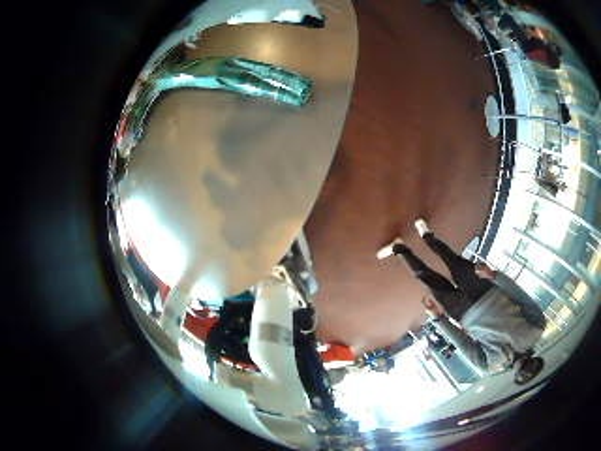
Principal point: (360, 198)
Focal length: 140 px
* **closer one (point (x=323, y=312), point (x=431, y=149)):** point (x=431, y=149)
* **point (x=250, y=213) distance from viewpoint (cm):** 16.1
* **more distant of point (x=459, y=89) / point (x=384, y=288):** point (x=384, y=288)
